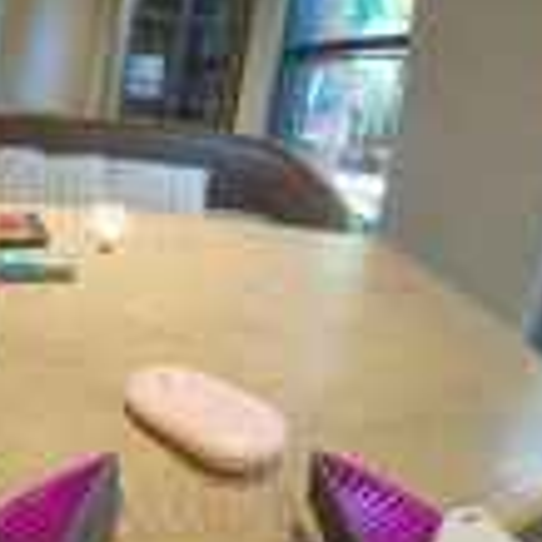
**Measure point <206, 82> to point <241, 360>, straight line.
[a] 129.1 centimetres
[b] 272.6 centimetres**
b

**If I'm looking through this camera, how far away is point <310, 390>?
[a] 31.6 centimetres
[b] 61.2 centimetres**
a

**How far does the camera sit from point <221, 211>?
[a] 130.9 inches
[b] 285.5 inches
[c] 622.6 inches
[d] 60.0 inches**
d

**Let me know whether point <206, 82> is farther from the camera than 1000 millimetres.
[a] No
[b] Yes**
b

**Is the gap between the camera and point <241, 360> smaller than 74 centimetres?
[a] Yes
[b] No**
a

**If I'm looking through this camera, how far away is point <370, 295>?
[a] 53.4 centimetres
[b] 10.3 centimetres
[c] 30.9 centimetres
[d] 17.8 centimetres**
a

